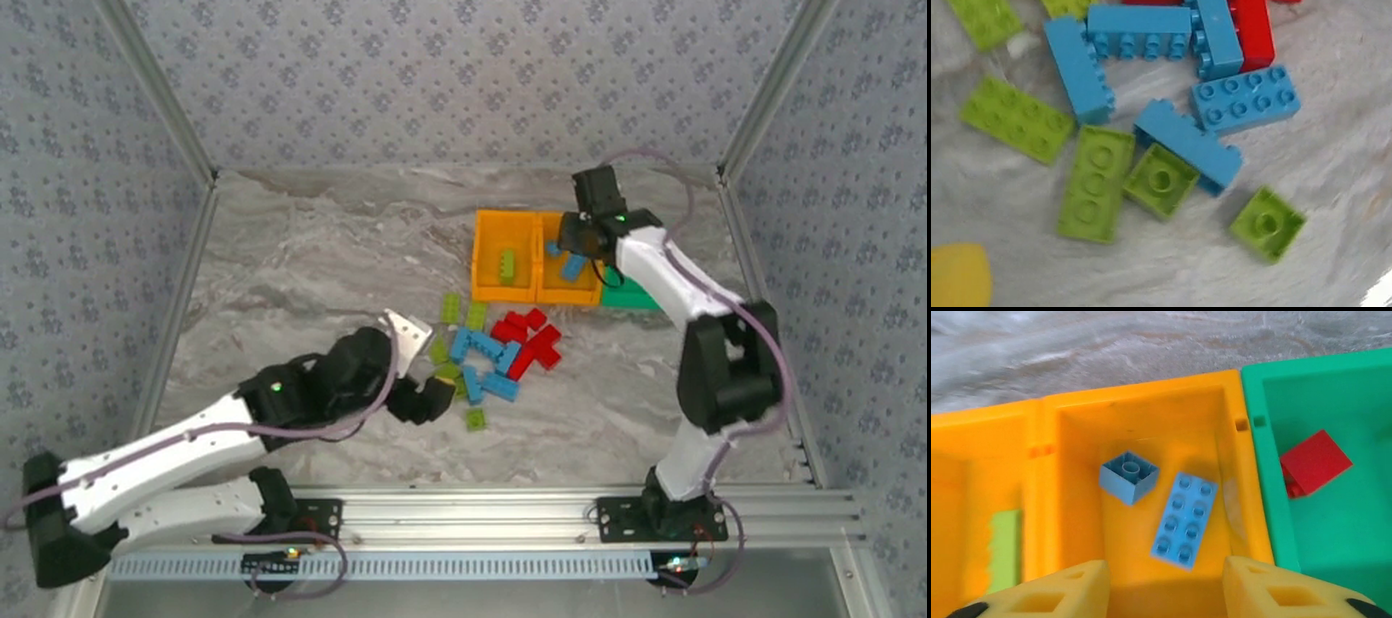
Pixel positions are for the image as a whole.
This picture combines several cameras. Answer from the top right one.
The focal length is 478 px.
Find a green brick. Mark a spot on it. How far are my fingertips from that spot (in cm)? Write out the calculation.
Where the fingertips would meet: at (1197, 271), depth ~ 9.3 cm
Green brick: at (1268, 222), depth ~ 27.0 cm
Ahead = object depth - fingertip depth = 27.0 - 9.3 = 17.7 cm
Right of the fingertips ~ 4.3 cm
Down from the fingertips ~ 3.9 cm
Straight-line distance = sqrt(ahead**2 + right**2 + down**2) = sqrt(17.7**2 + 4.3**2 + 3.9**2) = 18.6 cm
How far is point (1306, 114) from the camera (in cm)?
31.7
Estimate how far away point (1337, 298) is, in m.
0.273
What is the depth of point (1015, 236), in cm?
26.5
